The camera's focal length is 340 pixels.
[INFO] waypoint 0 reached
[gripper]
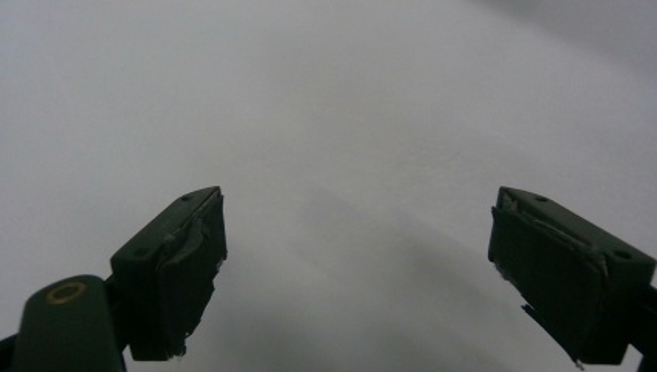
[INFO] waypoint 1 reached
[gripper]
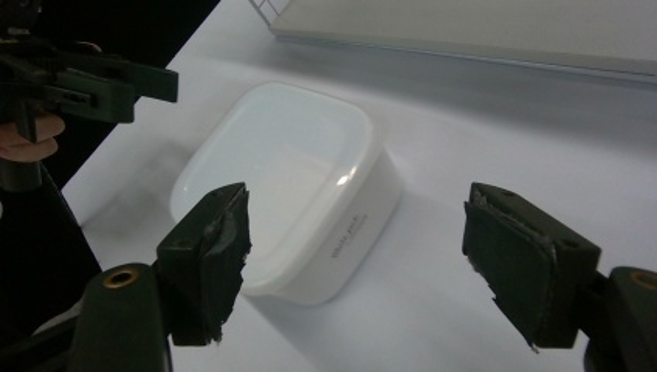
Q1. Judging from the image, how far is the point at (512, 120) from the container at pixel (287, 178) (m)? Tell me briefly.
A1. About 0.140 m.

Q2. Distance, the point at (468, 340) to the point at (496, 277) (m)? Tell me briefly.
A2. Straight line: 0.098 m.

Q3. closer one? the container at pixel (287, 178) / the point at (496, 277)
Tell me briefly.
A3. The point at (496, 277) is nearer.

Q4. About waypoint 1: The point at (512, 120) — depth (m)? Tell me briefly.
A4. Roughly 0.203 m.

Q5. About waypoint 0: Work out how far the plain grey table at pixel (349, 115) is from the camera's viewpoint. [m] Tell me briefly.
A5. Close to 0.147 m.

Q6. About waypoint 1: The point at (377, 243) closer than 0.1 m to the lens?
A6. no

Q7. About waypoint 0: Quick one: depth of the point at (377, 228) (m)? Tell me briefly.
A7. Close to 0.134 m.

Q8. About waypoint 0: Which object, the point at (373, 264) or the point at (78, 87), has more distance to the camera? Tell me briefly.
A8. The point at (78, 87) sits farther back.

